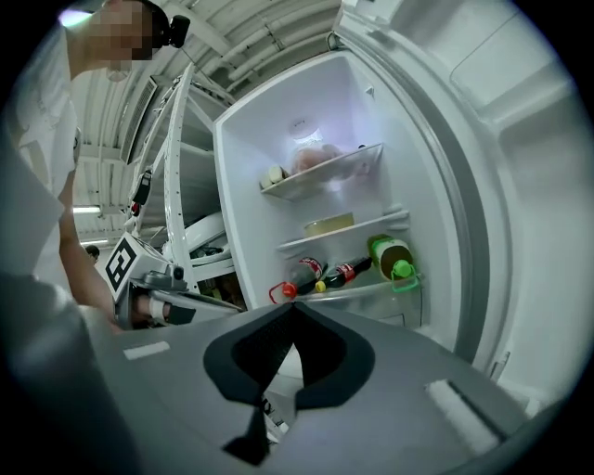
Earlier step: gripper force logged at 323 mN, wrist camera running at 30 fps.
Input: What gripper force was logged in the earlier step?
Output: 323 mN
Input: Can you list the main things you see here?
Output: An open fridge with bottles and a few other items on its shelves, a person in a light-coloured top, a white shelving rack, and a gripper with dark jaws.
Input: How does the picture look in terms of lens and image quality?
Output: Strong fisheye distortion, dark corners, slightly soft
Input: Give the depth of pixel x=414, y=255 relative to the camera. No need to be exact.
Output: 33cm
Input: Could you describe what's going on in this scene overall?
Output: A gripper is facing an open white refrigerator that has bottles lying on a lower shelf and a few items on the shelves above. A person with a device on their head stands to the left, near a white rack and a block with a black-and-white square marker. Pipes and beams run across the pale ceiling overhead.
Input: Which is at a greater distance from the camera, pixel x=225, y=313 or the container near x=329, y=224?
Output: The container near x=329, y=224
